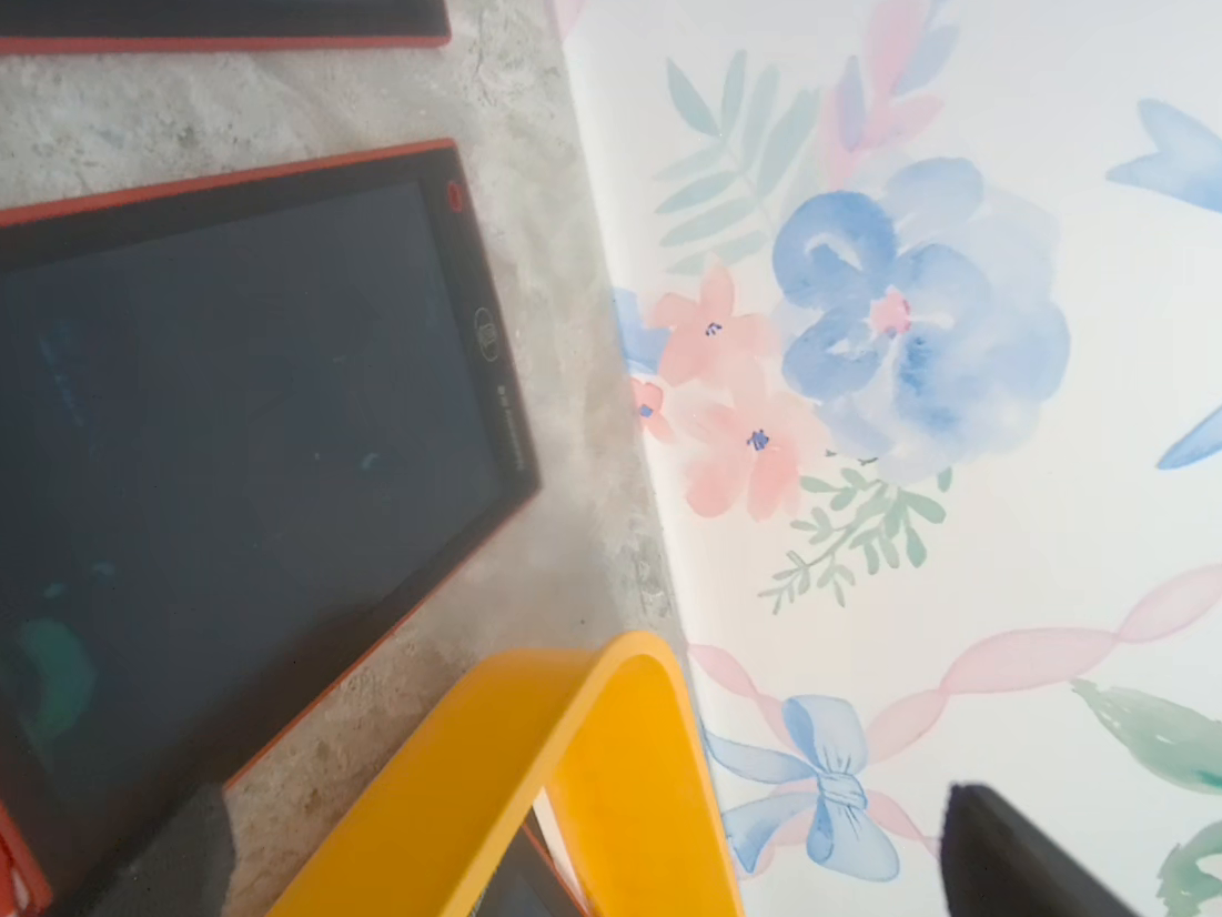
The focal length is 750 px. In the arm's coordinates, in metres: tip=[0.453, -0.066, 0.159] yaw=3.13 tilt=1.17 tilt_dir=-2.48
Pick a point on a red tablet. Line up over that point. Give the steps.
Red tablet: pixel (138, 453)
Spot straight below the gripper: (35, 695)
Error right in the image ≈ 0.017 m
Error up in the image ≈ 0.050 m
Image right, in the arm's axes = (cos(yaw), sin(yaw)) = (cos(3.13), sin(3.13)) = (-1.000, 0.012)
Image up, in the arm's axes = (-sin(yaw), cos(yaw)) = (-0.012, -1.000)
Move = error right × image right + error up × image up = 0.017 × (-1.000, 0.012) + 0.050 × (-0.012, -1.000) = (-0.018, -0.050) m
Goal = tip + move = (0.453, -0.066) + (-0.018, -0.050) = (0.435, -0.116) m
Distance to move = √((-0.018)² + (-0.050)²) = 0.053 m
Already lined up (within 0.02 m)? 0.053 ≥ 0.02, so no
